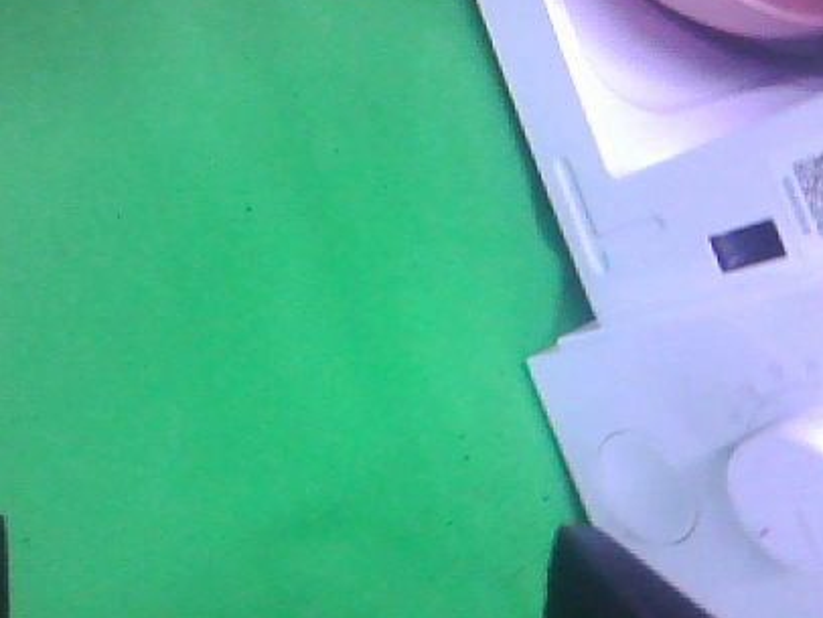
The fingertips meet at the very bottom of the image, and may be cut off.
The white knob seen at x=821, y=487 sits 16 centimeters from the gripper's fingertips.
